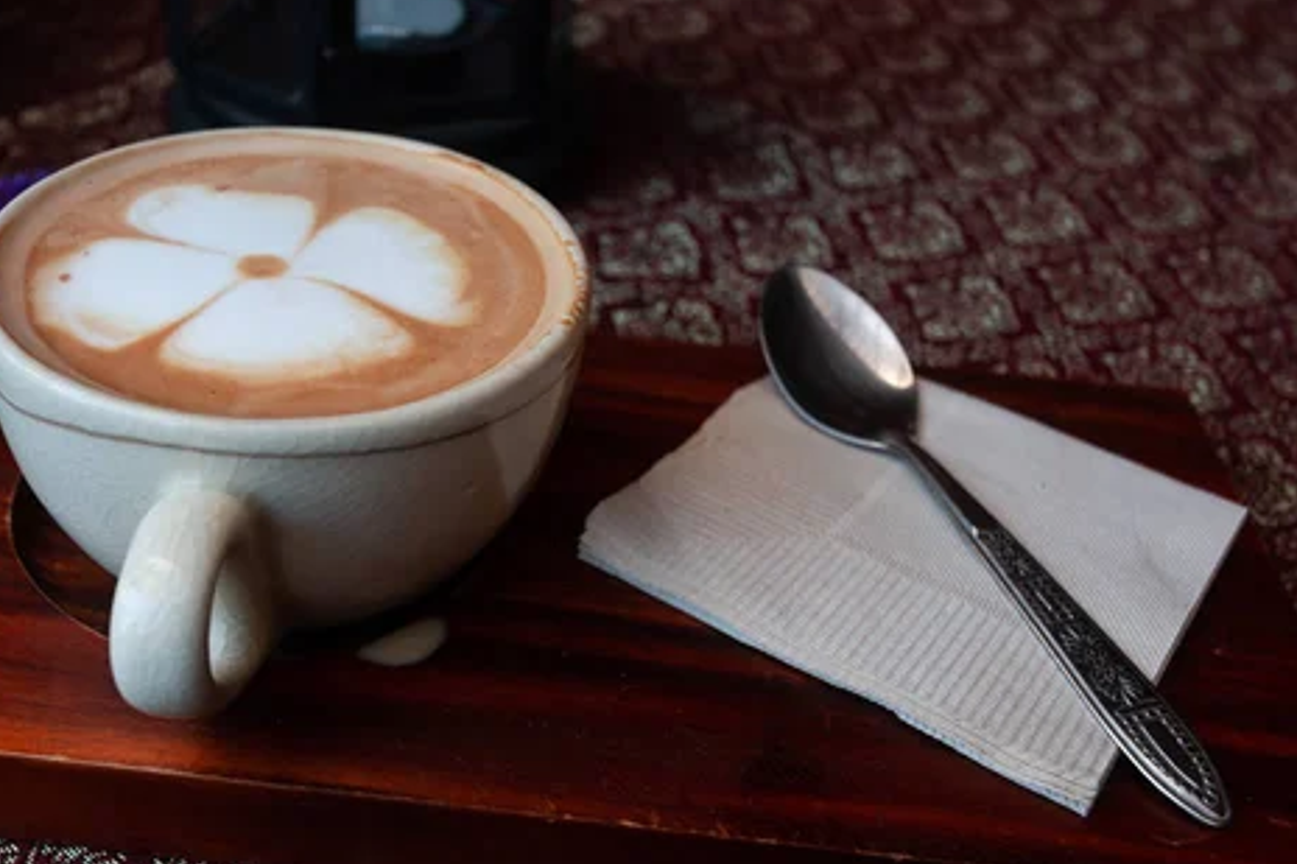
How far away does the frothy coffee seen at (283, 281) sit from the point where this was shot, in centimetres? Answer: ~43.7 cm
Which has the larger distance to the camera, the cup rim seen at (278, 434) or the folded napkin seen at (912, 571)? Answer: the folded napkin
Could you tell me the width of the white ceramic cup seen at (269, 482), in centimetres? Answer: ~9.1 cm
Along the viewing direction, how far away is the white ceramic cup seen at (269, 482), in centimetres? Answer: ~39.0 cm
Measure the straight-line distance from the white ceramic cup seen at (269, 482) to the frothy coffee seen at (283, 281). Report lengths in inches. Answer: ~2.4 in
